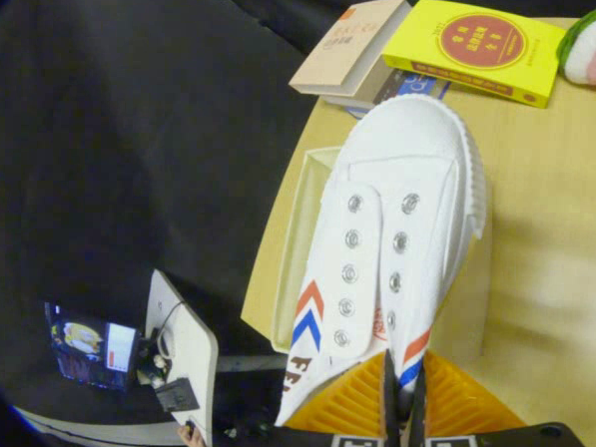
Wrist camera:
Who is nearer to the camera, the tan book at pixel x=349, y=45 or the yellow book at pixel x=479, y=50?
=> yellow book
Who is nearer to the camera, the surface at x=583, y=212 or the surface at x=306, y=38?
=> surface at x=583, y=212
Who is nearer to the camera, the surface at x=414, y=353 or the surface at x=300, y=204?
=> surface at x=414, y=353
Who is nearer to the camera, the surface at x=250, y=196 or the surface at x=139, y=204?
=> surface at x=139, y=204
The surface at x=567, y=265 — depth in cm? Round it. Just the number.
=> 27
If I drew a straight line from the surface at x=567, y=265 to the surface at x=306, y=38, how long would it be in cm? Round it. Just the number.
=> 93
